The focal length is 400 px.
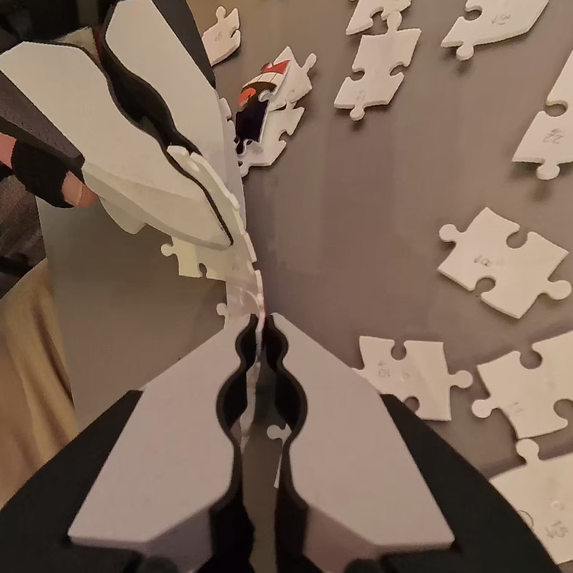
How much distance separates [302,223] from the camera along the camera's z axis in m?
0.181

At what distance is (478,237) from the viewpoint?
0.466ft

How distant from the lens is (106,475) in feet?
0.217

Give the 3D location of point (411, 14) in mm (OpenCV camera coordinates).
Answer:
(48, -104, 185)

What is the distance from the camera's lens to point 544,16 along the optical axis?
0.158 meters

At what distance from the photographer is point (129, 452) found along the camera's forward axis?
0.235ft

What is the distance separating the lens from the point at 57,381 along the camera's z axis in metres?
0.256

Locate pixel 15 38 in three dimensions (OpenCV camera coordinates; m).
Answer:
(-0.090, -0.079, 0.141)

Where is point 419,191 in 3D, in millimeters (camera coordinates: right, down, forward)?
(48, -32, 160)

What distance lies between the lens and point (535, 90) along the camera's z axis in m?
0.152

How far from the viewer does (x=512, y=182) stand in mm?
145

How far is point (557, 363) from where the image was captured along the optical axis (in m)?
0.120
